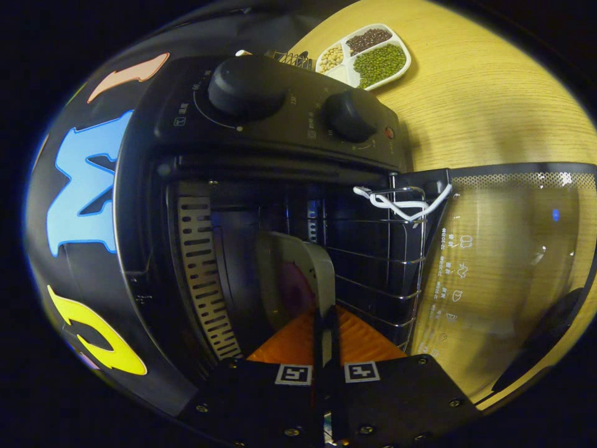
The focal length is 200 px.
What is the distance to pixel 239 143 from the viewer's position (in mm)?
71

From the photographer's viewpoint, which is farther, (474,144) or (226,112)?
(474,144)

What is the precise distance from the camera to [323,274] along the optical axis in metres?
0.132

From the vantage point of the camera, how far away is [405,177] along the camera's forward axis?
0.115 meters

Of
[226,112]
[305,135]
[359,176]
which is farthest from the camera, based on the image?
[359,176]

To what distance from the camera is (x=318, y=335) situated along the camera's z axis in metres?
0.100

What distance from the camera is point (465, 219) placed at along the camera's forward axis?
0.359 ft

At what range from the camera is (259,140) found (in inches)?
2.94

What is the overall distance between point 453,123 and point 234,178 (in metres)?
0.167

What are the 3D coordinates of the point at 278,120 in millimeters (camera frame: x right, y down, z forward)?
(-10, -53, 79)

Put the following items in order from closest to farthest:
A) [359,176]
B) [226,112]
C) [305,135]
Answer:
1. [226,112]
2. [305,135]
3. [359,176]

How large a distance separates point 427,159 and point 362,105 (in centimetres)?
8.9

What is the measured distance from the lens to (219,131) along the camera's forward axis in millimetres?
66

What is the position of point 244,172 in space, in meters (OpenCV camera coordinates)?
(-0.023, -0.025, 0.080)

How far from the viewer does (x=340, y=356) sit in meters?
0.073

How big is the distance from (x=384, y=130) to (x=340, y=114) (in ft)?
0.161

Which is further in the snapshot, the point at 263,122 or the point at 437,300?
the point at 437,300

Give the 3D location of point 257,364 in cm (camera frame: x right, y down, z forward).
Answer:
(-1.9, 6.5, 6.2)

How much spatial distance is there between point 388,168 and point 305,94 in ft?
0.249

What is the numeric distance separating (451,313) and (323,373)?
0.457 feet

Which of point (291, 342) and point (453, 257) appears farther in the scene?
point (453, 257)

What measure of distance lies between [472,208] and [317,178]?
0.116 meters

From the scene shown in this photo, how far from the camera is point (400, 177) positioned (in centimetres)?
11.9
